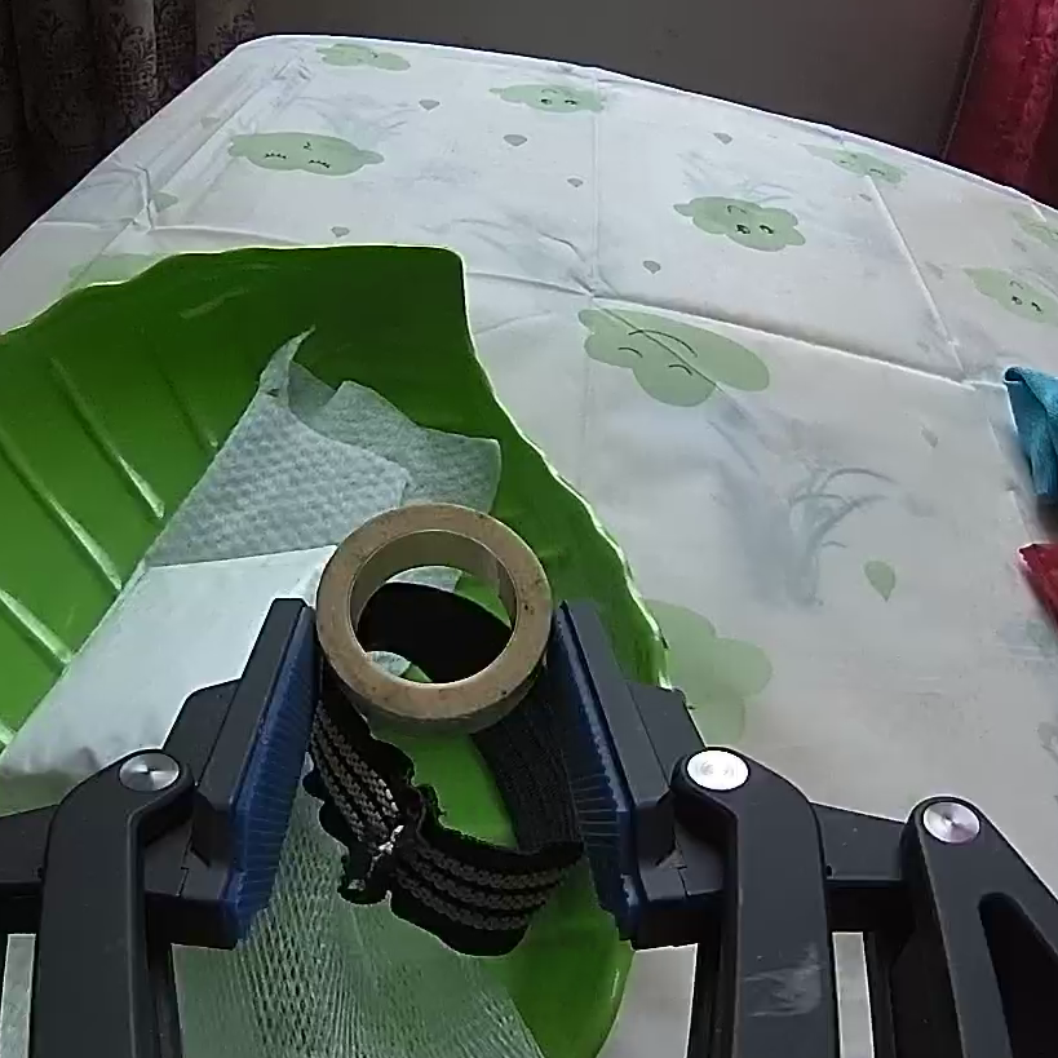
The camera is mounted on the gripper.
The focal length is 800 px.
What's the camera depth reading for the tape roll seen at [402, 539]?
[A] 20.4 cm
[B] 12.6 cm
B

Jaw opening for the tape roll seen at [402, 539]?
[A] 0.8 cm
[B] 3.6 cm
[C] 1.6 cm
B

